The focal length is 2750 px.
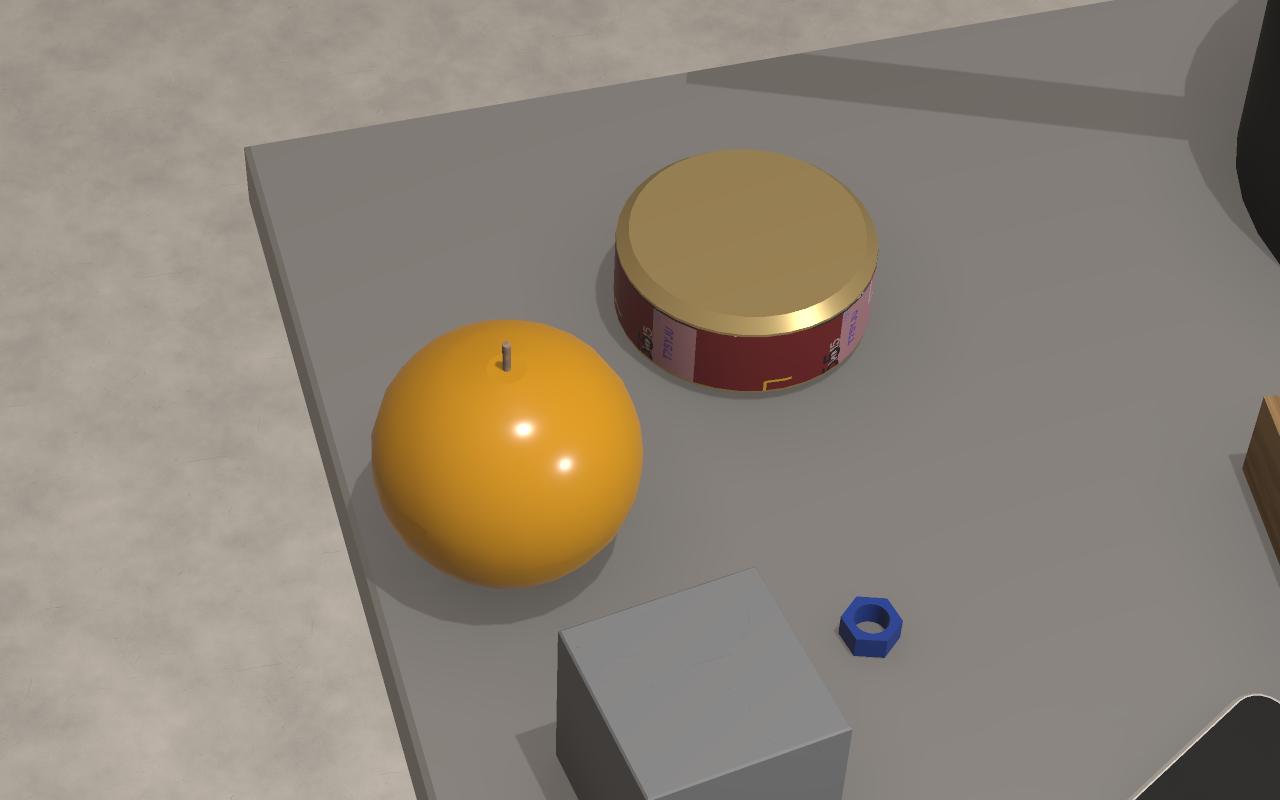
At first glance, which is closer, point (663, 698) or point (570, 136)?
point (663, 698)

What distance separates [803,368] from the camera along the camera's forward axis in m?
0.878

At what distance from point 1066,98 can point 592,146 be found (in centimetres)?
17.3

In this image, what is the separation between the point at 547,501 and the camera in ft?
2.562

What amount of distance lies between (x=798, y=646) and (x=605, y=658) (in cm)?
5.2

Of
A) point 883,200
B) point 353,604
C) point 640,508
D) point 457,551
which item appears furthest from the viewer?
point 353,604

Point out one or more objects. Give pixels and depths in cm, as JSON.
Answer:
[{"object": "can", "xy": [744, 270], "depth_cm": 87.4}]

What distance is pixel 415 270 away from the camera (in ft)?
3.011

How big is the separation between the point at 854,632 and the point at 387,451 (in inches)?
5.81

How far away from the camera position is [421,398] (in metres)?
0.789

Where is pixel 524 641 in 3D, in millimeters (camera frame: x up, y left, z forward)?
(-72, 34, 816)

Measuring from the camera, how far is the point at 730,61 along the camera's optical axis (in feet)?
7.893

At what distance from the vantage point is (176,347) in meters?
2.157

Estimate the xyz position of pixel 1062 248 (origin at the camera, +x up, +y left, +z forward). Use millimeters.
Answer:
(52, -144, 935)

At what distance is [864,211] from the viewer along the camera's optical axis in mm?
896

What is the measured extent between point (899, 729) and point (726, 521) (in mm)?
91

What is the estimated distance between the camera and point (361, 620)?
78.11 inches

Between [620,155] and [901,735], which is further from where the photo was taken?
[620,155]
